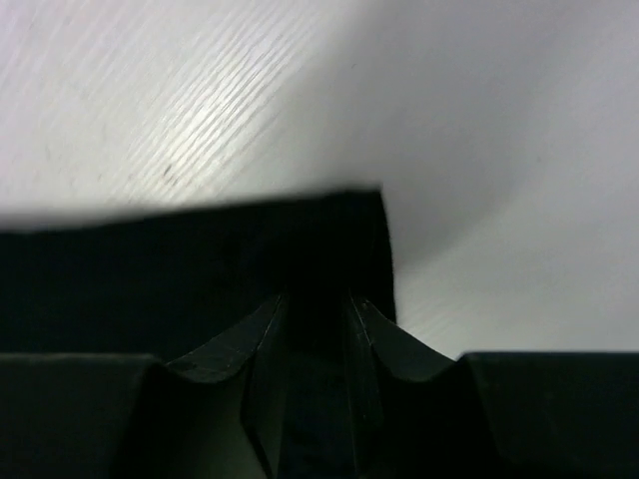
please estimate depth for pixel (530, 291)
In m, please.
0.152 m
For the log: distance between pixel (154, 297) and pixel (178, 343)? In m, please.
0.023 m
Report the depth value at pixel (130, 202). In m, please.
0.140 m
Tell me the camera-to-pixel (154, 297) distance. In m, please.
0.154 m
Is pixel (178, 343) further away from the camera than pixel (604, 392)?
Yes
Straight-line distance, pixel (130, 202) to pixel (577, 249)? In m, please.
0.163 m
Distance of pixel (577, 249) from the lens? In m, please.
0.142 m
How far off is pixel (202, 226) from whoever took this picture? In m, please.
0.141 m
